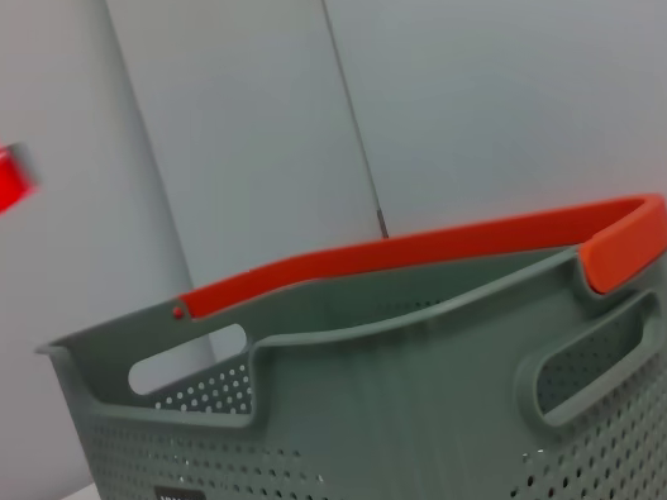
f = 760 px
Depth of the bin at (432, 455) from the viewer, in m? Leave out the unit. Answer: 0.289
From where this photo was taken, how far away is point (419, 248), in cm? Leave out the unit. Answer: 57.0
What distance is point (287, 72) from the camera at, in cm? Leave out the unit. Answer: 64.6
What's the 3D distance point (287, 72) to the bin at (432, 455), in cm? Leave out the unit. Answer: 42.9
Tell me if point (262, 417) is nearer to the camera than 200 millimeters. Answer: no
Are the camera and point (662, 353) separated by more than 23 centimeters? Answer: yes
